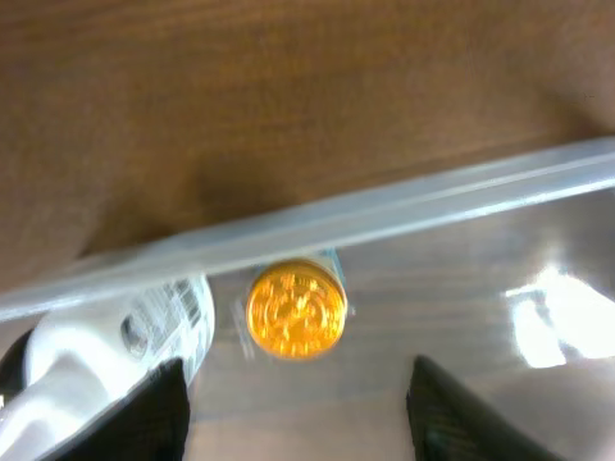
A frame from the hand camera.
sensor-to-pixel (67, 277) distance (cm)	22.8
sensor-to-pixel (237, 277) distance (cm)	22.3
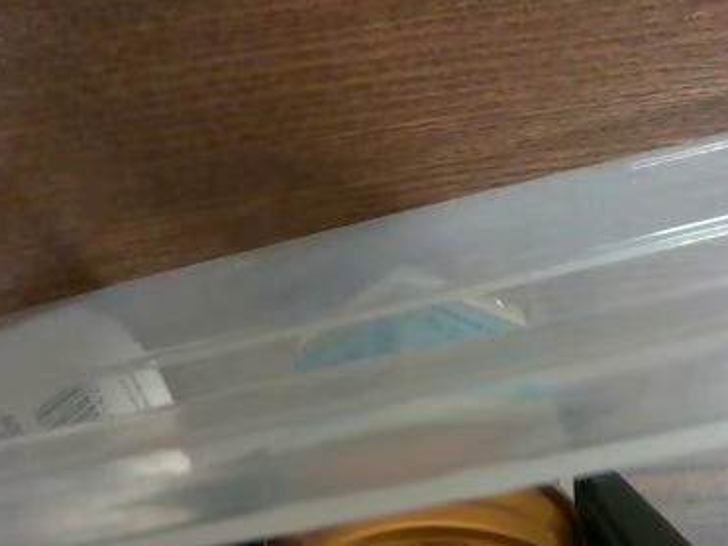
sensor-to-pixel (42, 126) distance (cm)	13.9
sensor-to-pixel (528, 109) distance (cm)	12.3
